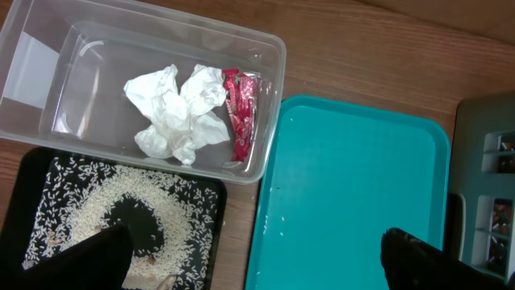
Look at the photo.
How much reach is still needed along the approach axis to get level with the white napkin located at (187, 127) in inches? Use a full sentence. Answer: The white napkin located at (187, 127) lies ahead of the gripper tips, along the gripper axis, by 10.4 in.
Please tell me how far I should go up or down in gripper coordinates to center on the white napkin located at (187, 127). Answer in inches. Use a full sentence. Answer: For the arm to point straight at the white napkin located at (187, 127), its up/down shift in the gripper's own frame is 2.5 in down.
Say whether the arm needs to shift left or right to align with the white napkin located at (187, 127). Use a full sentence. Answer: Horizontally, the white napkin located at (187, 127) is offset from the gripper to the left.
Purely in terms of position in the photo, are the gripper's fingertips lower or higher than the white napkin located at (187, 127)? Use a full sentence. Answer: The gripper's fingertips are lower in the photo.
